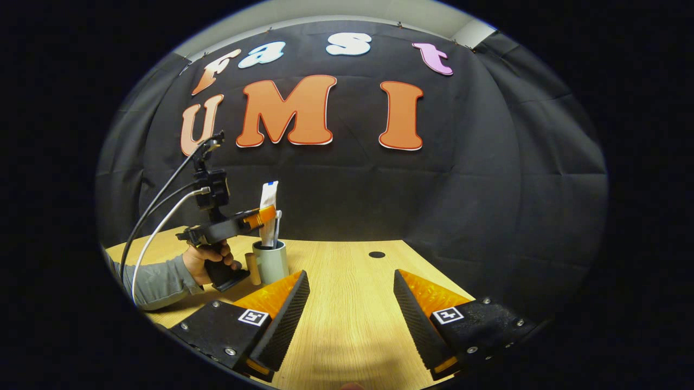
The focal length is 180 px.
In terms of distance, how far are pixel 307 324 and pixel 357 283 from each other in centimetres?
18.1

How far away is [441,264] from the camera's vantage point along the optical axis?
560mm

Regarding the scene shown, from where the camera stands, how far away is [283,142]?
53.5 centimetres

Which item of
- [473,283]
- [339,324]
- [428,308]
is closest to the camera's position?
[428,308]

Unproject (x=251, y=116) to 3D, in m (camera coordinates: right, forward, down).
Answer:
(-0.350, 0.493, -0.341)

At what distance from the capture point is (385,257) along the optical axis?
0.521m

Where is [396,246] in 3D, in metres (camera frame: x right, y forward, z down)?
(0.181, 0.613, 0.199)

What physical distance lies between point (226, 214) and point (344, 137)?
597mm

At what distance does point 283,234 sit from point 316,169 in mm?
324

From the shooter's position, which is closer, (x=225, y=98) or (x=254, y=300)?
(x=254, y=300)

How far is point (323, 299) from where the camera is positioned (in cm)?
29.6

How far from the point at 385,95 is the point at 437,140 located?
0.255 meters

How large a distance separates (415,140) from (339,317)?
1.964 ft

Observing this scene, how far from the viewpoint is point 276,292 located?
10.0 cm

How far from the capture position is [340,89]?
1.562 feet

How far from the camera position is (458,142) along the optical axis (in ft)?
1.667

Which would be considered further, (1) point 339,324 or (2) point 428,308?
(1) point 339,324

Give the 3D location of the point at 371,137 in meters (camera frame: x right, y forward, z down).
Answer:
(0.077, 0.535, -0.230)

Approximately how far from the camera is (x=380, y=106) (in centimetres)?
49.7

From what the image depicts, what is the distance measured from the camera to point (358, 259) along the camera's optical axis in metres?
0.503

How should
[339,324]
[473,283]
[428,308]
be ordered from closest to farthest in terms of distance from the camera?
[428,308]
[339,324]
[473,283]

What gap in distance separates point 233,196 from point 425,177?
745mm
